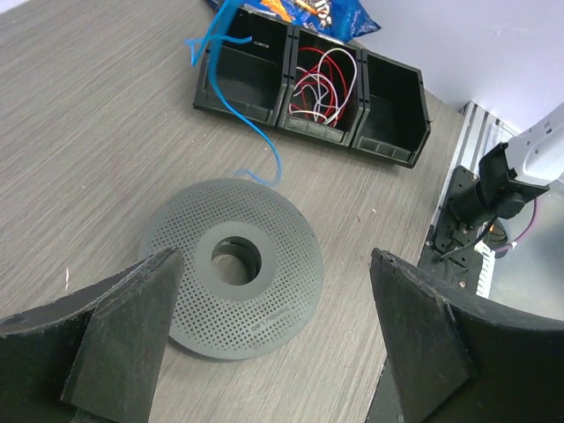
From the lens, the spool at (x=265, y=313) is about 355 millimeters away.
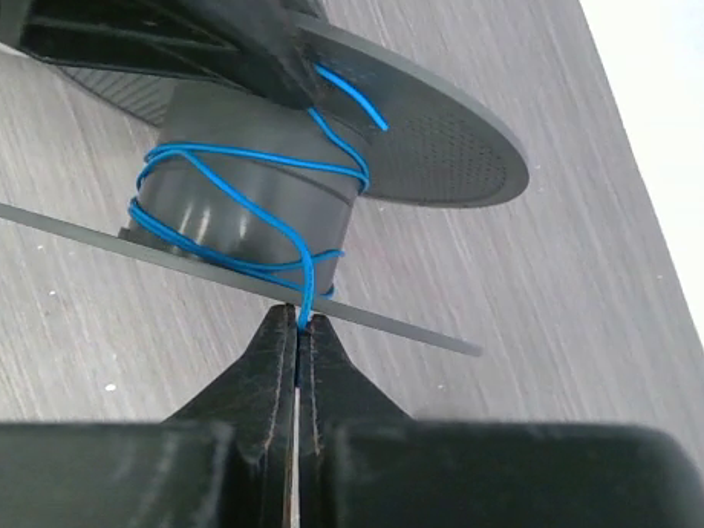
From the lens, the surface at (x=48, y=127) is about 427 millimeters away.
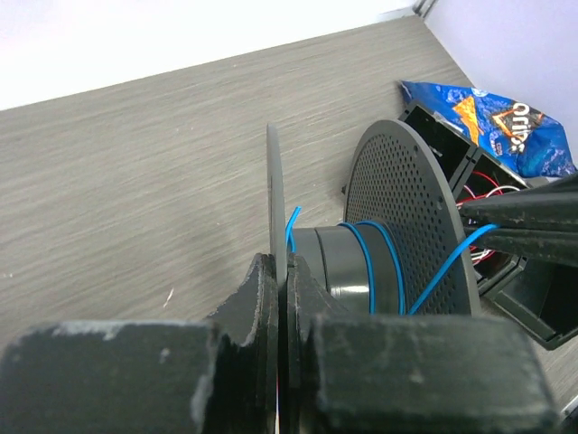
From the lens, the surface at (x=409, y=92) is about 629 millimeters away.
